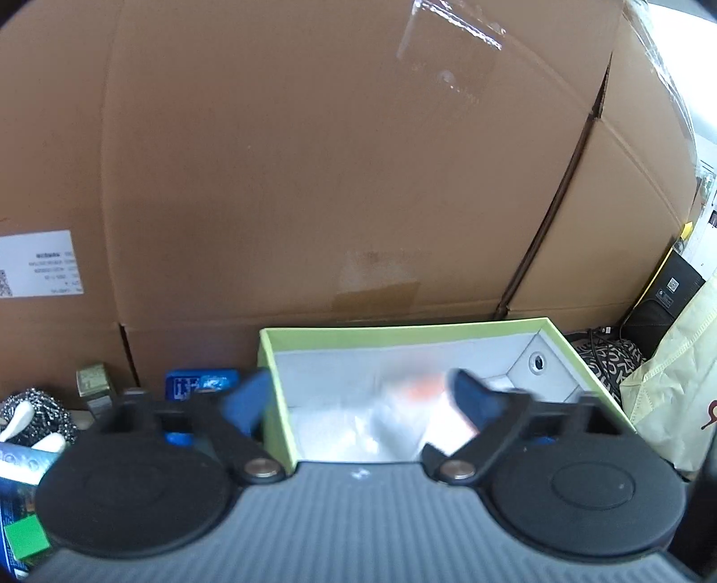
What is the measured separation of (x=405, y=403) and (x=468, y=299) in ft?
0.348

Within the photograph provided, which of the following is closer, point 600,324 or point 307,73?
point 307,73

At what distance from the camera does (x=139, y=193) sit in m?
0.128

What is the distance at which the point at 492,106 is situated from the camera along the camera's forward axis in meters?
0.175

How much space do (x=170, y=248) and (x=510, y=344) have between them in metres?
0.298

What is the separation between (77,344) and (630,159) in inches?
21.00

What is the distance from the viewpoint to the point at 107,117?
10.0 centimetres

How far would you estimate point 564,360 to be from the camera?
276 mm

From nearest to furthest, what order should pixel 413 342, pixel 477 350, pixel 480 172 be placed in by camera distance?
pixel 480 172
pixel 413 342
pixel 477 350

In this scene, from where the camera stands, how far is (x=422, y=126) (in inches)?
6.62

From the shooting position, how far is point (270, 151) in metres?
0.146

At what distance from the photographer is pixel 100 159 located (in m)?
0.109

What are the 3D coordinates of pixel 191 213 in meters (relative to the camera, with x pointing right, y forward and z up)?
(-0.084, 0.147, 0.039)

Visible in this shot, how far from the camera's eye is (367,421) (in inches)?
10.06

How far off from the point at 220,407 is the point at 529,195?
0.257 metres

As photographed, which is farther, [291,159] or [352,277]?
[352,277]

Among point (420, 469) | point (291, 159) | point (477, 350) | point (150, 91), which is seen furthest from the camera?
point (477, 350)

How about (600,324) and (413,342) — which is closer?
(413,342)

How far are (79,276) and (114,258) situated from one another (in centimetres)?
2.6

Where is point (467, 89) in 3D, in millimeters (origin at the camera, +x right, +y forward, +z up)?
(62, 162, 118)

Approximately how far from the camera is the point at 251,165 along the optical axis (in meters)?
0.146

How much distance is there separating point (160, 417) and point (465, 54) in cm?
21.6

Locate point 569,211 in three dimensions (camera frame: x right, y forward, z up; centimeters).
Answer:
(20.2, 27.0, 7.8)
